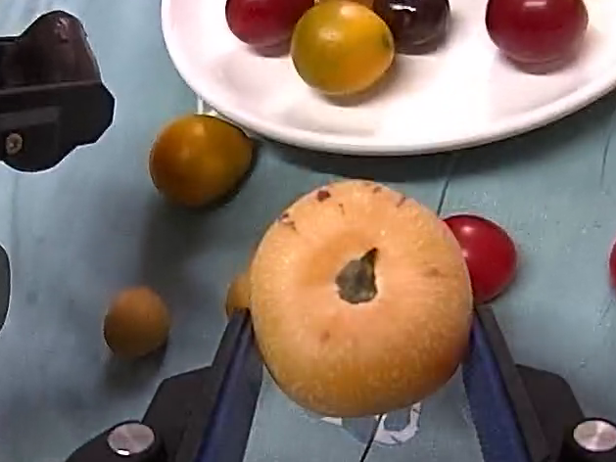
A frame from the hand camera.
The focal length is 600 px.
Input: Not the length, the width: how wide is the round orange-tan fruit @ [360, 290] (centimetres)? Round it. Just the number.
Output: 4
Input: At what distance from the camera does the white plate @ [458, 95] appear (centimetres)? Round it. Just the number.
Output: 24
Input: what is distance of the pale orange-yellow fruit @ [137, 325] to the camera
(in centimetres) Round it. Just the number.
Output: 21
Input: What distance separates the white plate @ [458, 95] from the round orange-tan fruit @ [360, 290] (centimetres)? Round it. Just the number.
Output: 15
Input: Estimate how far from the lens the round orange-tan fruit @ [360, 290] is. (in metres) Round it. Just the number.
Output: 0.11
